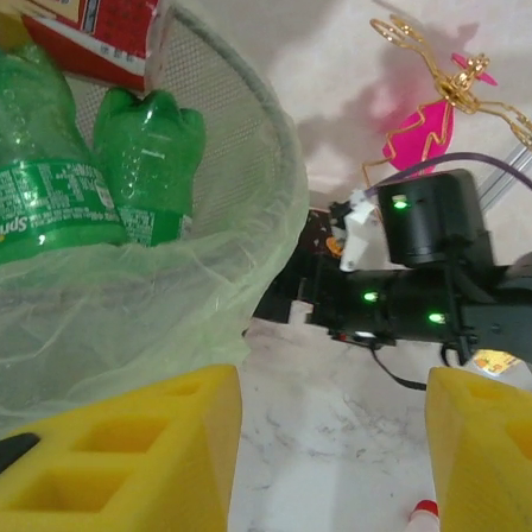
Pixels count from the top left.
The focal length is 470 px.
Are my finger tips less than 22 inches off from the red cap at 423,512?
yes
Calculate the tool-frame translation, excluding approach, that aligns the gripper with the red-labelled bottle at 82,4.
left: 4.8 inches, up: 2.5 inches
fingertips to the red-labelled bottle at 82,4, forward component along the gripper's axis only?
6.9 inches
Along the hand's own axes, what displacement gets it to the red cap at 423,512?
right: 3.4 inches, down: 14.5 inches, forward: 7.6 inches
